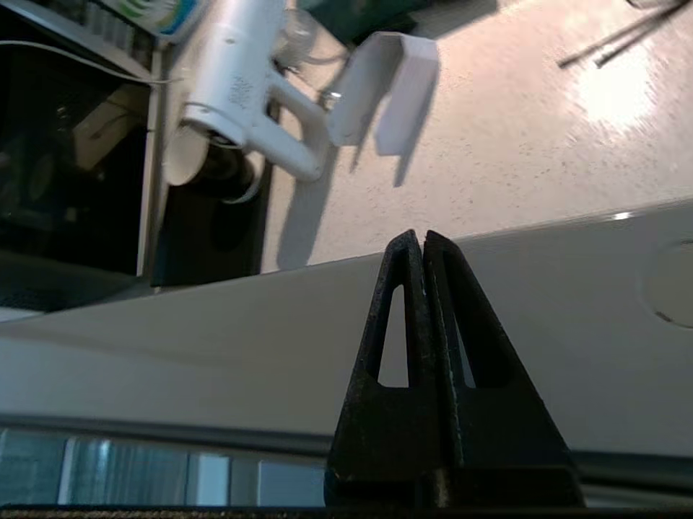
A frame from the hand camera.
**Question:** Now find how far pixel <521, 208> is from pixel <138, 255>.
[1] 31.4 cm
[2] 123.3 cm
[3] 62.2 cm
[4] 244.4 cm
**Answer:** [3]

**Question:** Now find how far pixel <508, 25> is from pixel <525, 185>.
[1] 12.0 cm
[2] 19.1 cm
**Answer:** [2]

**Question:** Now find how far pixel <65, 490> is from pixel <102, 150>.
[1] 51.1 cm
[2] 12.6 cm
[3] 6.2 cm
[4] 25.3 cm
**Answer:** [1]

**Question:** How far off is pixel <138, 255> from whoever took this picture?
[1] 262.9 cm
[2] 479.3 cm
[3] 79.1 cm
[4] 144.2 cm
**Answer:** [3]

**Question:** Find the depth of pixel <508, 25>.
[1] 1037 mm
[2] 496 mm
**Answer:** [2]

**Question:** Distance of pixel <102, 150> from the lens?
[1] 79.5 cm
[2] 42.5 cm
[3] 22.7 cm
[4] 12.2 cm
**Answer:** [1]

